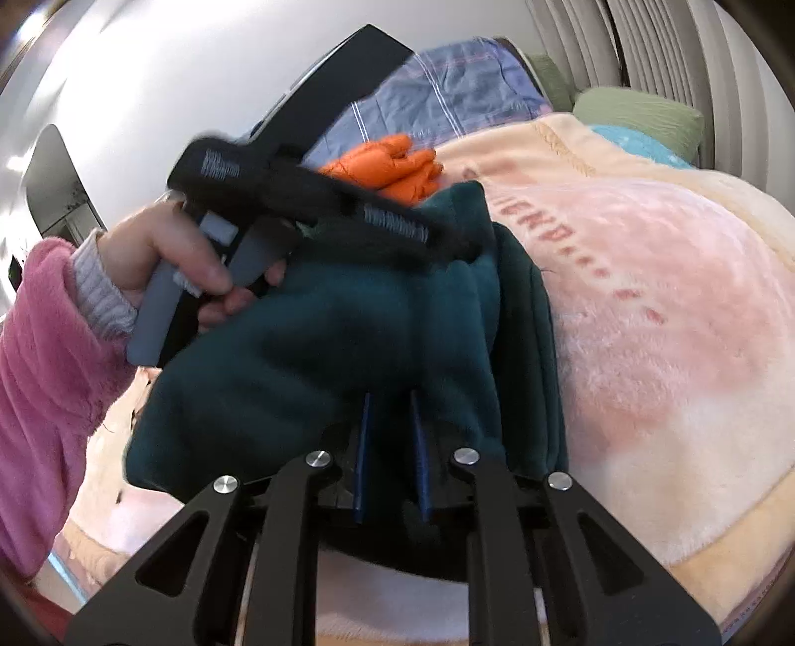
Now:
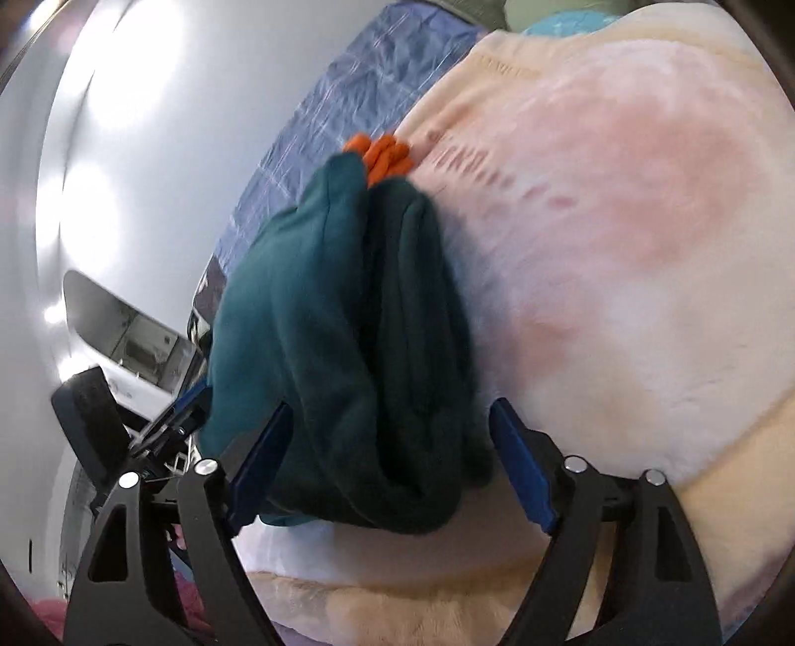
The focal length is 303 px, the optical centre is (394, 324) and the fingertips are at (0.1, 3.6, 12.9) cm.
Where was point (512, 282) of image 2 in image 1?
[592, 364]
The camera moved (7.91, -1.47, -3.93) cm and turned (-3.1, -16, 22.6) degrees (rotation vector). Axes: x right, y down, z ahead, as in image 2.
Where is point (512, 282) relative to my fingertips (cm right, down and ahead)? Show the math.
Match in image 1: (592, 364)
Lens distortion: too large to triangulate
Depth ≈ 13.7 cm
Right of the camera ≈ 5.7 cm
Down from the camera ≈ -2.0 cm
Offset = (right, down, depth) - fingertips = (5.7, -2.0, 13.7) - (0.1, 3.6, 12.9) = (5.6, -5.6, 0.8) cm
Between the fingers? no
